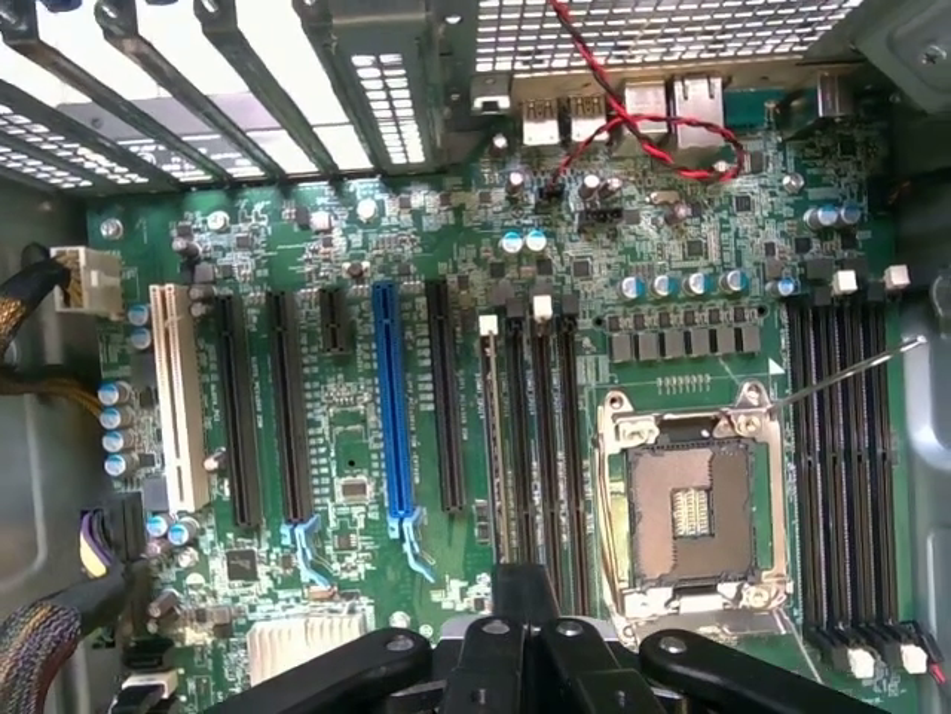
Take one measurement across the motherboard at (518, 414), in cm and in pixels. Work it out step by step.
Actual span ≈ 31.9 cm
Edge pixels: (107, 430), (900, 400)
Apparent span = sqrt((900 - 107)^2 + (430 - 400)^2) = 794 px
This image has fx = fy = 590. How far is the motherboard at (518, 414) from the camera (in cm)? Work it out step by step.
Depth = focal length * actual span / apparent span = 590 * 31.9 / 794 = 23.7 cm
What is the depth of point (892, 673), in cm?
24.3
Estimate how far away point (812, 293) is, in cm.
21.9
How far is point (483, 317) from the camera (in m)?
0.214
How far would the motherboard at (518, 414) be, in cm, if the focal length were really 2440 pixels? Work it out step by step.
Depth = focal length * actual span / apparent span = 2440 * 31.9 / 794 = 98.0 cm
